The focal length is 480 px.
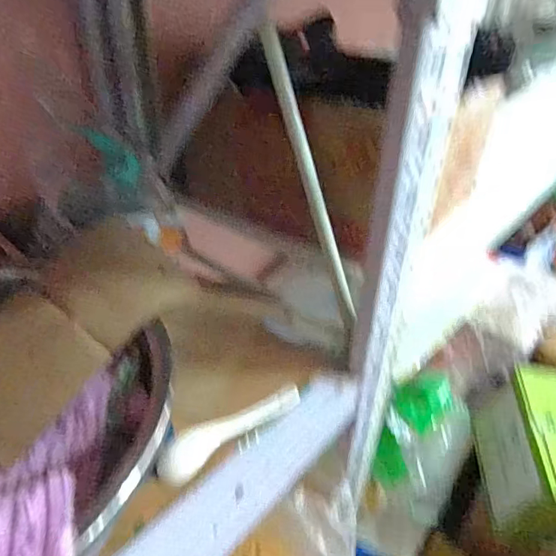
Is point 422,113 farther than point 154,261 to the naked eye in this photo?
No

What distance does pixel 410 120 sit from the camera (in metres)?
0.403

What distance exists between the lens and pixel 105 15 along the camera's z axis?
2.072 ft

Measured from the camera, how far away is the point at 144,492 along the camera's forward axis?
43.3cm

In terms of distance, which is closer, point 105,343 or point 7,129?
point 105,343

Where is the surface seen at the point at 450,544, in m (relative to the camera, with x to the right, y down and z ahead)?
(0.351, 0.542, 0.973)

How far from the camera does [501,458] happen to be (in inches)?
33.00

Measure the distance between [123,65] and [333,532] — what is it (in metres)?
0.672

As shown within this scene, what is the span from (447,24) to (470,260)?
83.5 cm

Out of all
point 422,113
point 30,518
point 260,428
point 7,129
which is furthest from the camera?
point 7,129

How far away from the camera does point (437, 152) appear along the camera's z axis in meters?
0.463

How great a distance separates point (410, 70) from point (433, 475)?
0.883 meters

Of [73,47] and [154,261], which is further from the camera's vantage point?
[73,47]

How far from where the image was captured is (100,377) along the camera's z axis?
1.419ft

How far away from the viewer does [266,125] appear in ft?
2.147

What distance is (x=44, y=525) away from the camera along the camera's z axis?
29.7 centimetres

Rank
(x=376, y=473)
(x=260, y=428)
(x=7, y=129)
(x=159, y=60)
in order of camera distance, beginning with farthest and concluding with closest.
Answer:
(x=376, y=473) → (x=159, y=60) → (x=7, y=129) → (x=260, y=428)

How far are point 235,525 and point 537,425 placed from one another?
55.8 centimetres

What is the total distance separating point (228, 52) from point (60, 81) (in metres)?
0.257

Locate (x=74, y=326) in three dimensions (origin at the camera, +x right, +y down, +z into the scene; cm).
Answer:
(-19.5, 4.6, 45.9)

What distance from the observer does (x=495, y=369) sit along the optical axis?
964 mm

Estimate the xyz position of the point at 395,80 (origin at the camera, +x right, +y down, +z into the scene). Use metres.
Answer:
(0.095, -0.160, 0.389)

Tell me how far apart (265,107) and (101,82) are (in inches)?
9.09
